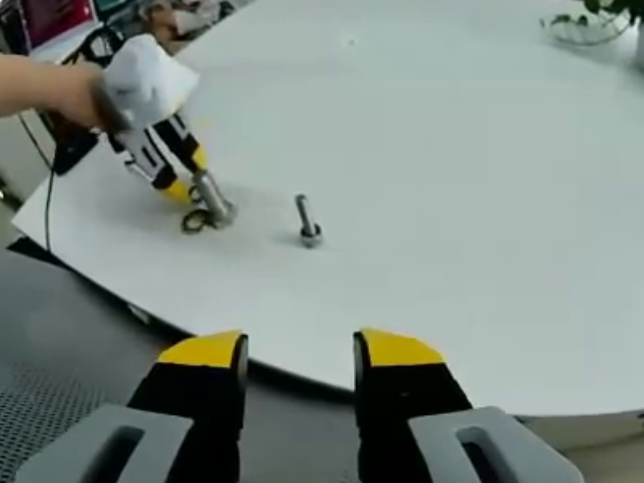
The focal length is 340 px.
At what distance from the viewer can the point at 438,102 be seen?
16.91 inches

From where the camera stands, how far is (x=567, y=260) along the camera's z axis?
0.262 meters

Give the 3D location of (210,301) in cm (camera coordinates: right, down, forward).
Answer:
(-10.2, 5.9, 30.3)

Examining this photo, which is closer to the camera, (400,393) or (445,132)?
(400,393)

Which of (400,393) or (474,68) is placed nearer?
(400,393)

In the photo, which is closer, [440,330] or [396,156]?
[440,330]

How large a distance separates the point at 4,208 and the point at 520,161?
327.8cm

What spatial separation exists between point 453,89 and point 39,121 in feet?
7.461

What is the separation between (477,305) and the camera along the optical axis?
0.856ft

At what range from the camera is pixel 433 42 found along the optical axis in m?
0.551

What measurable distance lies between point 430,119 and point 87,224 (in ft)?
1.617

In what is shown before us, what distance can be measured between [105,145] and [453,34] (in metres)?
0.727

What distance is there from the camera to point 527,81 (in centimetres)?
43.4

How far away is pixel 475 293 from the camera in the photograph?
0.267 m

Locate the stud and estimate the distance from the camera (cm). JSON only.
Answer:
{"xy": [308, 219], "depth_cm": 30.5}

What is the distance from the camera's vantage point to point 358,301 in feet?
0.931

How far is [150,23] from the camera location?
1.892 m

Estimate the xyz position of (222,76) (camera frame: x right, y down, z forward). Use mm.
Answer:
(-192, -321, 592)
